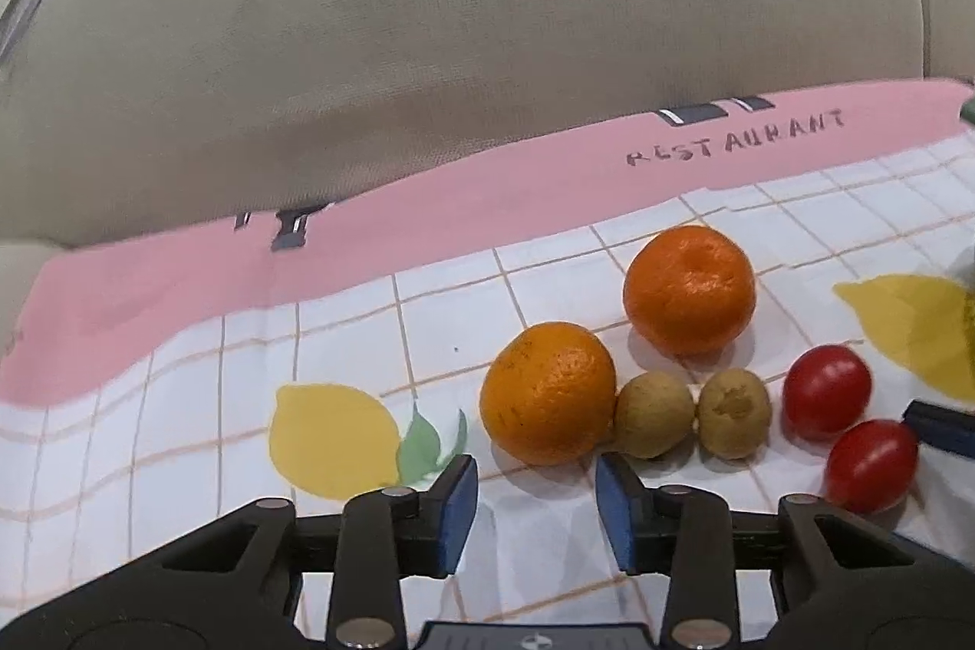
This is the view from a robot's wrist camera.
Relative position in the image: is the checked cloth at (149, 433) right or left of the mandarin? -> Left
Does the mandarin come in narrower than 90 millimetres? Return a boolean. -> True
